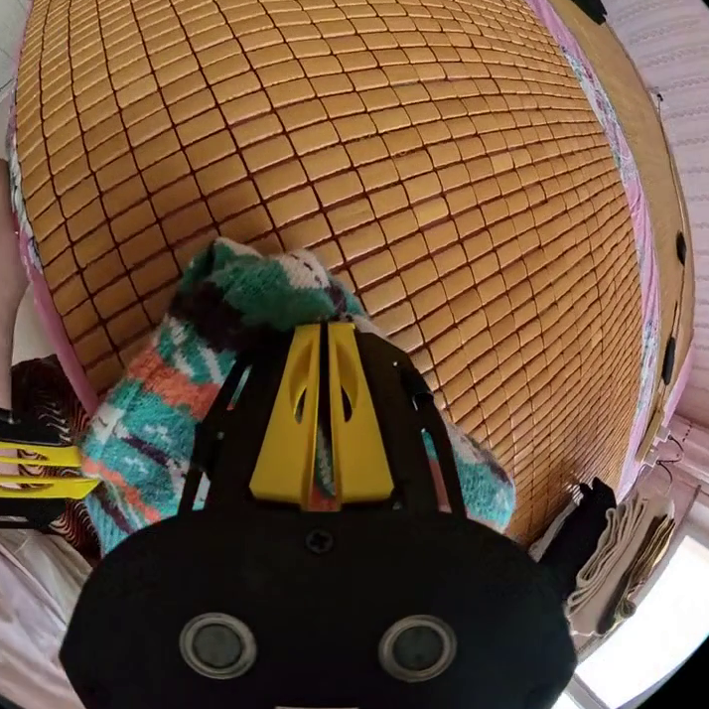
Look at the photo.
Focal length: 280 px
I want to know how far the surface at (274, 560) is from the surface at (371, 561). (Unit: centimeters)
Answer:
1.8 cm
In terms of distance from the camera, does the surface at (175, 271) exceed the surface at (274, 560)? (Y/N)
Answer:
Y
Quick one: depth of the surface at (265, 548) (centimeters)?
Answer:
4.5 cm
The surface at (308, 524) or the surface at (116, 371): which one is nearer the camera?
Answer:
The surface at (308, 524)
